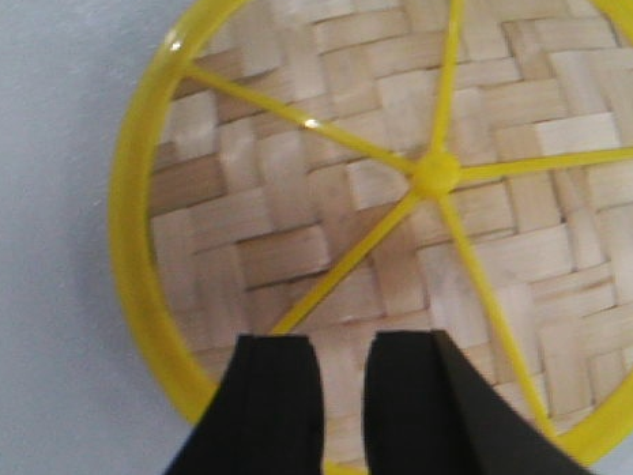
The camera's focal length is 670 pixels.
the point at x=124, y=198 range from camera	9.3 inches.
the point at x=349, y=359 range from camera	8.7 inches.
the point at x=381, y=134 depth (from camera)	8.8 inches.
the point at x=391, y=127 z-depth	8.8 inches.
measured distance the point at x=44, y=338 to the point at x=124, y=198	2.4 inches.
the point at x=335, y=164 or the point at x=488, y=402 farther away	The point at x=335, y=164.
